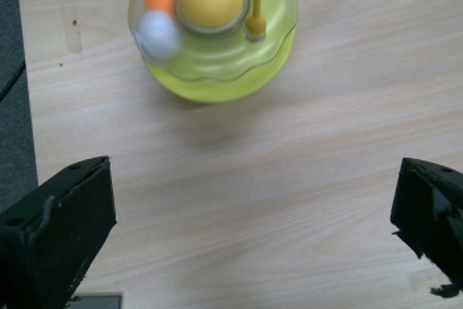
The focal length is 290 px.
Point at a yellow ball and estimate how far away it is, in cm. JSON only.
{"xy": [209, 9], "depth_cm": 13.2}
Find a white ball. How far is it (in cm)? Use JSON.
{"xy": [155, 32], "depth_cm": 14.1}
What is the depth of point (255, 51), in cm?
14.0
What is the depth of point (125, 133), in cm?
18.2
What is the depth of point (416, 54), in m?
0.208
